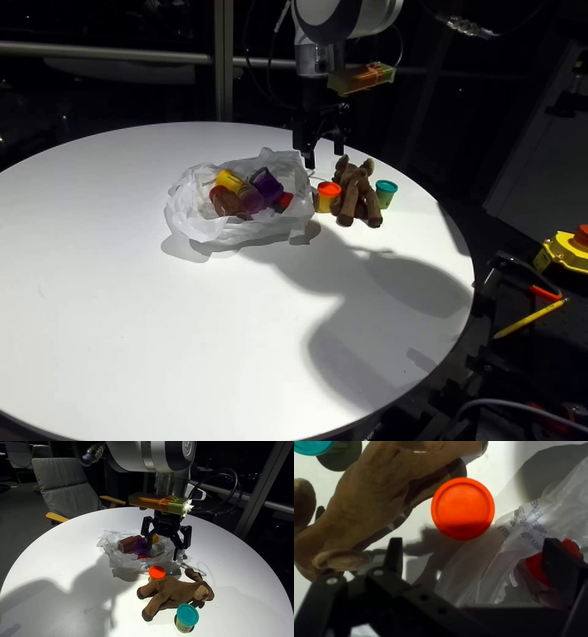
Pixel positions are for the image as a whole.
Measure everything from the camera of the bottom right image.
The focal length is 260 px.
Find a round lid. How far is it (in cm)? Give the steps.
Position in the image: (463, 508)
Endpoints: (430, 508), (494, 508)
Apparent size = 494 - 430 = 64 px
Real size ~ 5.1 cm
Distance from the camera = focal length * real size / apparent size = 260 * 5.1 / 64 = 20.7 cm
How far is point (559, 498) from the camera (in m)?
0.21
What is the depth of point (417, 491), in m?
0.24
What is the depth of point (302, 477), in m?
0.28
